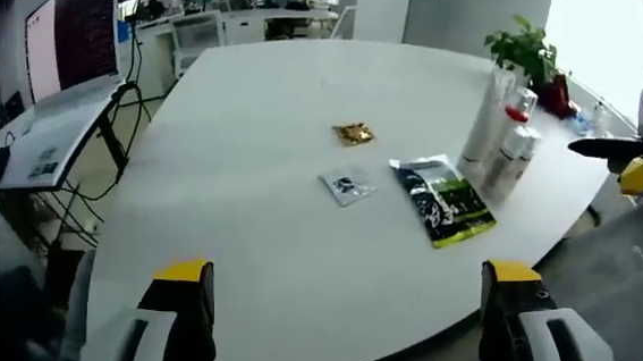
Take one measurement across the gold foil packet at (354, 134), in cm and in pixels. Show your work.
Real span ≈ 6.3 cm
Opposite edges: (338, 136), (371, 132)
Span in the image = √((371 - 338)² + (136 - 132)²) = 33 px
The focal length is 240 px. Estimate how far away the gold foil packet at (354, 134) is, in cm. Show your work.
Depth = focal length · real span / span in the image = 240 · 6.3 / 33 = 45.8 cm
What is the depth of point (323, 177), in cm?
33.8
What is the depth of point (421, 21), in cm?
309.2
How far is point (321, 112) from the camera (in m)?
0.49
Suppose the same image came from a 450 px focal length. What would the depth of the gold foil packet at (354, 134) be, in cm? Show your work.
Depth = focal length · real span / span in the image = 450 · 6.3 / 33 = 85.9 cm
